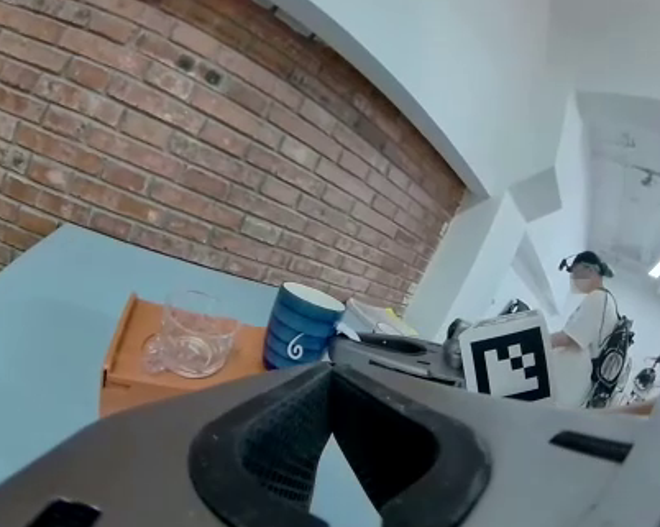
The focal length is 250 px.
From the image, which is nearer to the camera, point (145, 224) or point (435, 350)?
point (435, 350)

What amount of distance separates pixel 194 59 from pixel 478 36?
0.89 meters

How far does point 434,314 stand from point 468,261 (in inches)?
10.33

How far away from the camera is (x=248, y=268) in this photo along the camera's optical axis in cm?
67.0

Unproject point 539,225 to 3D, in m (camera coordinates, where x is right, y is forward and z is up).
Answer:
(1.390, 1.355, 0.230)

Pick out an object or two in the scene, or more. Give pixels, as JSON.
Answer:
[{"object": "glass cup", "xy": [189, 340]}]

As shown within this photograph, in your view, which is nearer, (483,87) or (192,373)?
(192,373)

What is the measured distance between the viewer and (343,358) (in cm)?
21.7

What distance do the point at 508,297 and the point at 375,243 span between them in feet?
5.98

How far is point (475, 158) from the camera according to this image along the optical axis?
77.2 centimetres

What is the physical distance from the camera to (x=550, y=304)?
9.774 feet

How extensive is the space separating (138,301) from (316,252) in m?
0.55

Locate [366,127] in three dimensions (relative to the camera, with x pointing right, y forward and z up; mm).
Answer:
(113, 676, 408)

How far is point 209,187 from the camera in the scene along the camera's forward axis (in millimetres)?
539

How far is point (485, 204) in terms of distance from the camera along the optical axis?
0.94m

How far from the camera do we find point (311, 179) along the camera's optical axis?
0.66m

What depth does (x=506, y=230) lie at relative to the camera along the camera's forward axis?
0.99 meters

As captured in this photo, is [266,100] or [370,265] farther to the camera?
[370,265]
